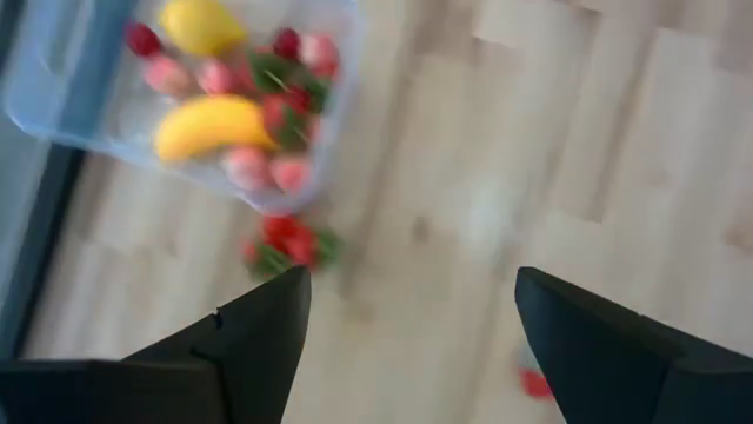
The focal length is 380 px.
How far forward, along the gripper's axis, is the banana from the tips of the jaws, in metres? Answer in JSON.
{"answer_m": 0.176}
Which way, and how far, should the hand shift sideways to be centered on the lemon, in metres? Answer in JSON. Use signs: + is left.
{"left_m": 0.135}
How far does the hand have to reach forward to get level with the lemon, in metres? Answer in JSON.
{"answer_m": 0.197}
